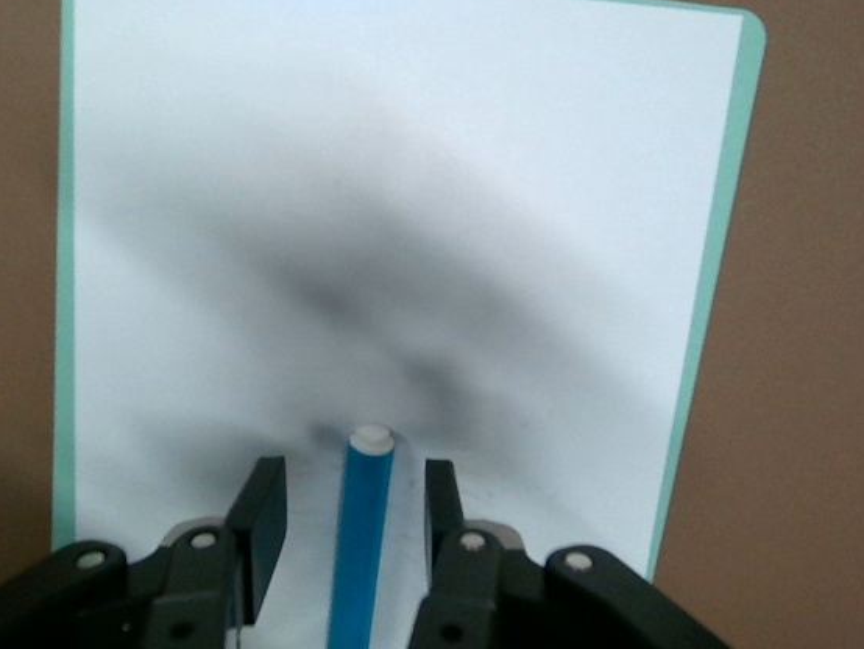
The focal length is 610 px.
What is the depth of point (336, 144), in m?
0.197
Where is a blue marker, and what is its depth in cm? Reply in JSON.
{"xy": [371, 445], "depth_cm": 20.6}
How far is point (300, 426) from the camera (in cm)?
21.2
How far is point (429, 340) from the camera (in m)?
0.207
